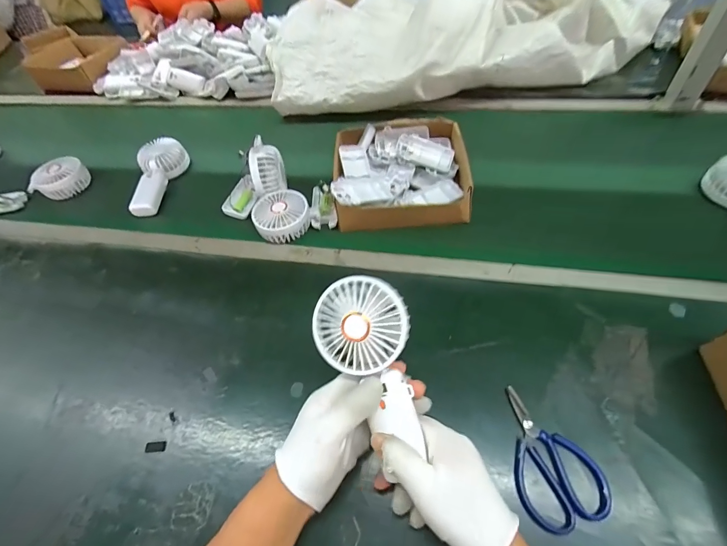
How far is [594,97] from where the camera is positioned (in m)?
0.721

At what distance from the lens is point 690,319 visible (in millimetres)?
406

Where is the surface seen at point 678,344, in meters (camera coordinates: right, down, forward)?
(0.353, 0.080, 0.399)

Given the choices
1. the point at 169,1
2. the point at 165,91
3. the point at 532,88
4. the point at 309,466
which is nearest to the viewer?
the point at 309,466

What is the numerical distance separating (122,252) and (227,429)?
35.5 centimetres

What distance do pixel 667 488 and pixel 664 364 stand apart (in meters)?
0.130

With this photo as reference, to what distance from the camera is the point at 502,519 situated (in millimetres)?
274

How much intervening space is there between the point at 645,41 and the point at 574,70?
0.212 m

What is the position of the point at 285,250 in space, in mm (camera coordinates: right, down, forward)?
(-122, -35, 557)

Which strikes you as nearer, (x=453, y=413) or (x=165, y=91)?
(x=453, y=413)

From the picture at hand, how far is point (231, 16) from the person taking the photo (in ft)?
3.708

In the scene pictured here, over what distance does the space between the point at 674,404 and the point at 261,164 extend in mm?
619

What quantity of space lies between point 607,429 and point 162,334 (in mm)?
537

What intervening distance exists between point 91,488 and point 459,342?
441mm

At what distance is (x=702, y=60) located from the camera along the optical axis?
0.585 meters

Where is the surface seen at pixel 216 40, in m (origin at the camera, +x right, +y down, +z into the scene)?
(-0.377, -0.594, 0.910)

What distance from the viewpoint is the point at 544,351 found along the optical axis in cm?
40.9

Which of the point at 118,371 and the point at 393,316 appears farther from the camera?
the point at 118,371

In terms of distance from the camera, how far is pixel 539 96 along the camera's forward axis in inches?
28.59

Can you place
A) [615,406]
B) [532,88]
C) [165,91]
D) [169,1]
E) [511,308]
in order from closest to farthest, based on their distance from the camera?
[615,406]
[511,308]
[532,88]
[165,91]
[169,1]

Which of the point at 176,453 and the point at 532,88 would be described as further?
the point at 532,88

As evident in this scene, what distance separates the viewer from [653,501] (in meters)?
0.324

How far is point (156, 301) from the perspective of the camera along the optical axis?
0.508 metres
